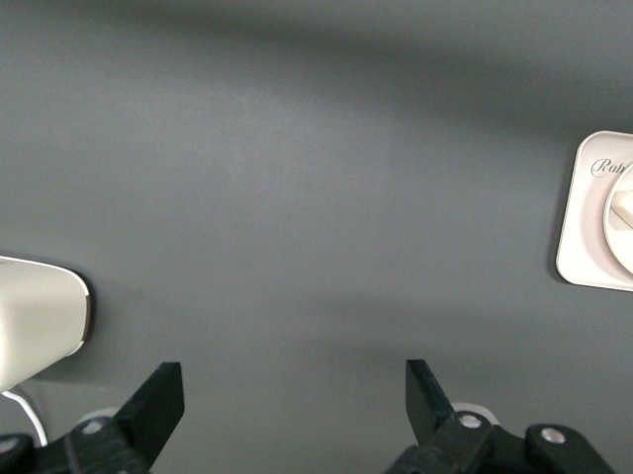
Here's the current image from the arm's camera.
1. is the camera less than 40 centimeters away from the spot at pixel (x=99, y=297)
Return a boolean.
false
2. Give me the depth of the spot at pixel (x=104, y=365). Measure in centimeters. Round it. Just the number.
58
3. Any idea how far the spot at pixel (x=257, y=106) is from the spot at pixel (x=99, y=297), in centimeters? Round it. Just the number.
37
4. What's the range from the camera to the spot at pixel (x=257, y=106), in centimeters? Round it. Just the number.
54
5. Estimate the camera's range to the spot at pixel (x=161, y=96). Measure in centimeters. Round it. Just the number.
54
